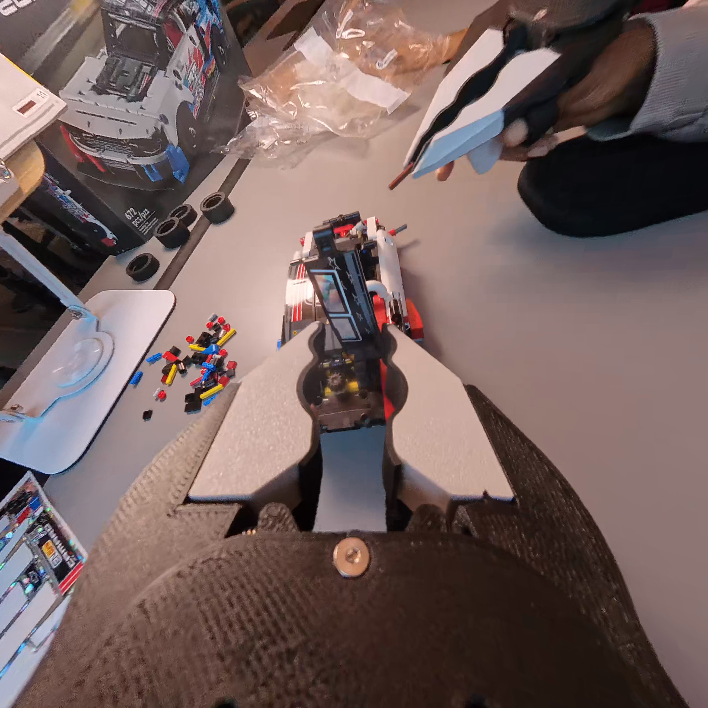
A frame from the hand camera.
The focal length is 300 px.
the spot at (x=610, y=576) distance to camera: 5.2 cm
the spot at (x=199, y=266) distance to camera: 40.0 cm
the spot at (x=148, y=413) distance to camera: 29.2 cm
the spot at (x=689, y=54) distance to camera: 20.1 cm
